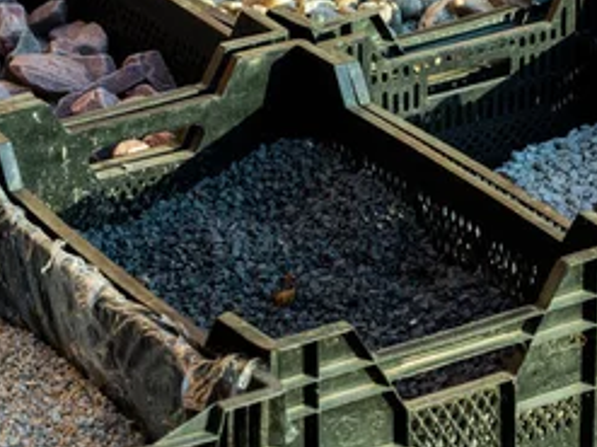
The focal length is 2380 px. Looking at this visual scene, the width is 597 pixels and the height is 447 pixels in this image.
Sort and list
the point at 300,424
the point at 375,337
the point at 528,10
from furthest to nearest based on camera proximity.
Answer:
the point at 528,10 > the point at 375,337 > the point at 300,424

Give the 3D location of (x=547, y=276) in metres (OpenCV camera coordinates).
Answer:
(0.45, 0.10, 4.30)

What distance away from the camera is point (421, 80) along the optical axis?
16.9ft

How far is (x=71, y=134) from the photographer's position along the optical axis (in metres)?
4.79

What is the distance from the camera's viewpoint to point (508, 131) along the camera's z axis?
537 cm

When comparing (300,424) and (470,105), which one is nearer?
(300,424)

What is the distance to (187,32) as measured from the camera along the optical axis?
5465 mm

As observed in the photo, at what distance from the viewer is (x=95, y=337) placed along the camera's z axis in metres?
4.25

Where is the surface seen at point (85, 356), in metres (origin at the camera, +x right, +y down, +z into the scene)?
(-0.38, 0.24, 4.32)

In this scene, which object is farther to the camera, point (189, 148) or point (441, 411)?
point (189, 148)

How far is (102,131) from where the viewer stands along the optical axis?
4848mm

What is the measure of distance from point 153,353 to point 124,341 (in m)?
0.11

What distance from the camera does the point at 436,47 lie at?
5.19m

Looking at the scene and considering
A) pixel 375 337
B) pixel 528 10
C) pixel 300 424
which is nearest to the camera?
pixel 300 424

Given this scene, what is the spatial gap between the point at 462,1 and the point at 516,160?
484 millimetres

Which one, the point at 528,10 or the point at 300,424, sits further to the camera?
the point at 528,10

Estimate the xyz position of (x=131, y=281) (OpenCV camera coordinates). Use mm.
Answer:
(-297, 104, 4271)

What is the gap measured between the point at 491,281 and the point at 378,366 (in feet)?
2.47

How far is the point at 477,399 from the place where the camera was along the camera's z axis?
4047 millimetres

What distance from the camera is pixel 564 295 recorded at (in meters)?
4.08

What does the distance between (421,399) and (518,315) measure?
22 centimetres

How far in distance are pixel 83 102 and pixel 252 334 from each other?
4.88 feet

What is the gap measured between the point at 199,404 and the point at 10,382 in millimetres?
610
